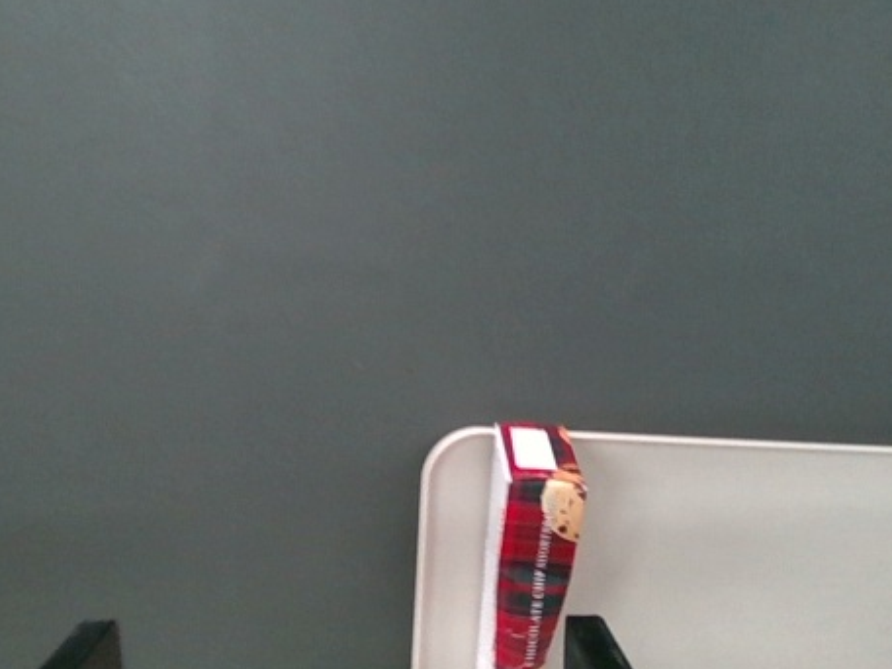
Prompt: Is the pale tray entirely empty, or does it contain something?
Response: It contains something

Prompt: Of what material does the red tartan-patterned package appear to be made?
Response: Thin cardboard

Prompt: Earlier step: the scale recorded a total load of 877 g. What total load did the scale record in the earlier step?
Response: 877 g

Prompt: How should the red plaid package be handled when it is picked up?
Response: It should be grasped gently by its sides so that the package and its contents are not crushed.

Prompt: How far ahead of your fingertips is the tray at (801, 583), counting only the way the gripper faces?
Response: Approximately 0.294 metres

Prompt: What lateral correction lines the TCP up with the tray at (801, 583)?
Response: Right by 0.272 metres

